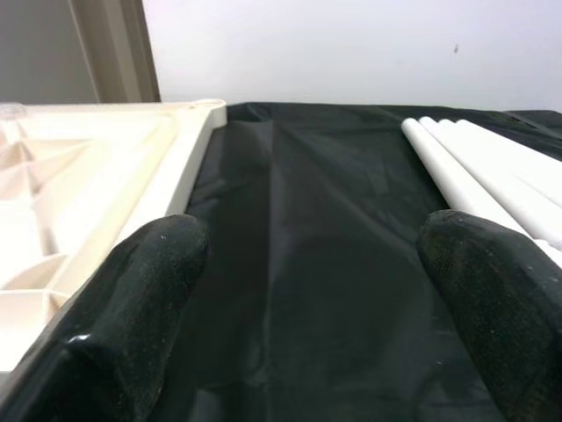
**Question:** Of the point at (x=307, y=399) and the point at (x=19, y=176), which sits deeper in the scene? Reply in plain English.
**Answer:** The point at (x=19, y=176), it's more distant.

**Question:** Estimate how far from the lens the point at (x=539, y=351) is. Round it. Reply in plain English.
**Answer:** About 2 inches.

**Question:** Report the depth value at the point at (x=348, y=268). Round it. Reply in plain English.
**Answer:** Close to 11 inches.

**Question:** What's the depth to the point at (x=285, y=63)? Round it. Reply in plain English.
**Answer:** About 24 inches.

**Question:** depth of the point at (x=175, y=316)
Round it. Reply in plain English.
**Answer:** The point at (x=175, y=316) sits about 3 inches away.

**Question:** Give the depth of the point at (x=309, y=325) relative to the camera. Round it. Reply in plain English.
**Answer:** Close to 9 inches.

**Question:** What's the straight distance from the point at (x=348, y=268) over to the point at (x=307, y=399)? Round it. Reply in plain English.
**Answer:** Approximately 4 inches.

